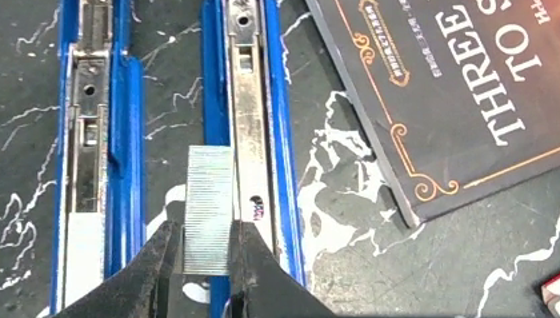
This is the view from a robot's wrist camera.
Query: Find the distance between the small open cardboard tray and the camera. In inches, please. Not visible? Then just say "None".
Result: None
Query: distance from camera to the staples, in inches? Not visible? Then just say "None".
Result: 5.8
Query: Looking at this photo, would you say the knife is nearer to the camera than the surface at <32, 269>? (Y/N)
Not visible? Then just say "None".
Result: None
